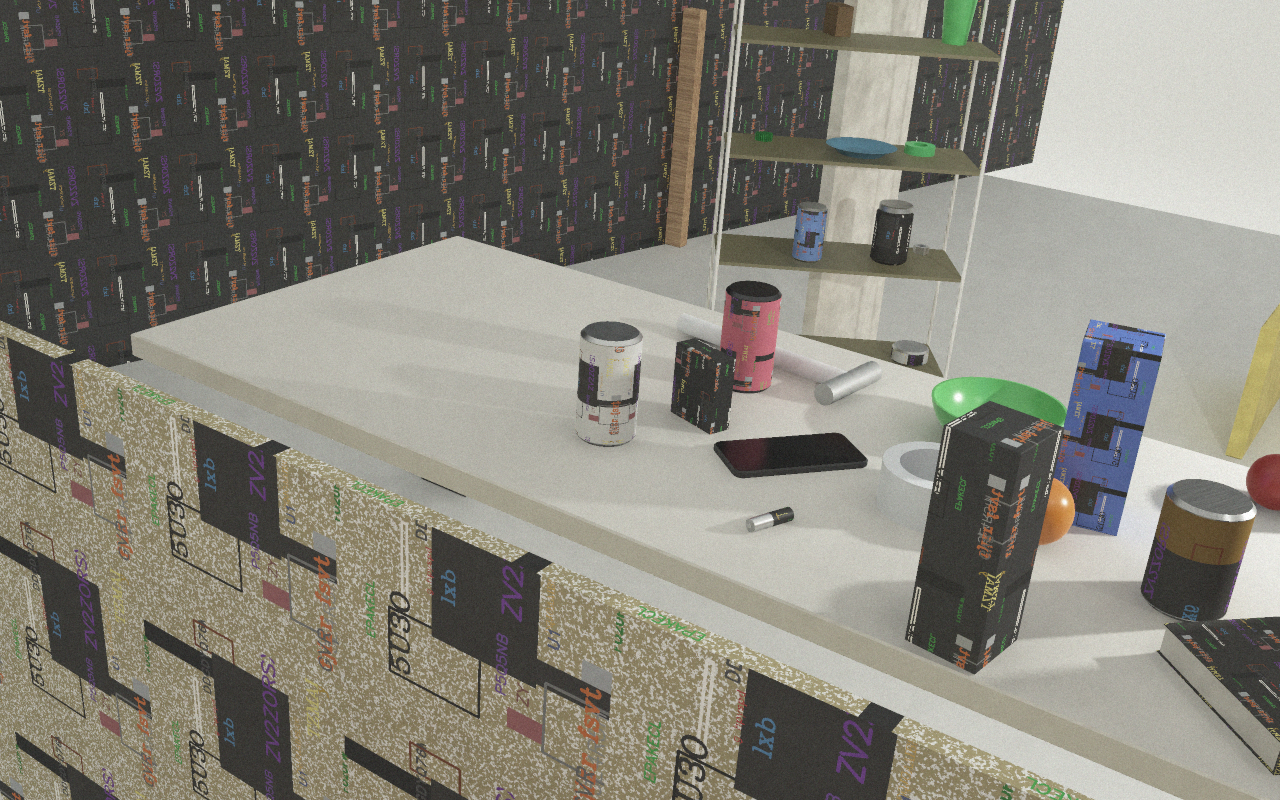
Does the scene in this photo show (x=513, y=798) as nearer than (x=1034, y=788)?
No

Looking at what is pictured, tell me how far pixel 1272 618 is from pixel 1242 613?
58 mm

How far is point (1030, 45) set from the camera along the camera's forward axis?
18.888ft

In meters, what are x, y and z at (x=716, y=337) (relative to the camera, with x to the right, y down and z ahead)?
(0.099, -0.080, 1.660)

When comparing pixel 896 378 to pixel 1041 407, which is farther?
pixel 896 378

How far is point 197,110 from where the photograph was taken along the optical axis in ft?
10.42

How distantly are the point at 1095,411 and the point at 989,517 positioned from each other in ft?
1.01

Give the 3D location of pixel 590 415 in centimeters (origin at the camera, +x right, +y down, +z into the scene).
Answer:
(-5.3, 1.6, 136.8)

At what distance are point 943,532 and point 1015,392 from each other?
517 millimetres

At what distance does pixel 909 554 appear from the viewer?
47.94 inches

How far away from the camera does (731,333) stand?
151.5cm

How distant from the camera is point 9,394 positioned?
51.42 inches

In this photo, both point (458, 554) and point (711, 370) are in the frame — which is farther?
point (711, 370)

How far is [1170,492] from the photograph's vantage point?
113.2 cm

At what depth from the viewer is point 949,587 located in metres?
1.04

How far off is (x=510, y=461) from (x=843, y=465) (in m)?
0.35

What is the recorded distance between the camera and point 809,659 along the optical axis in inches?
90.64
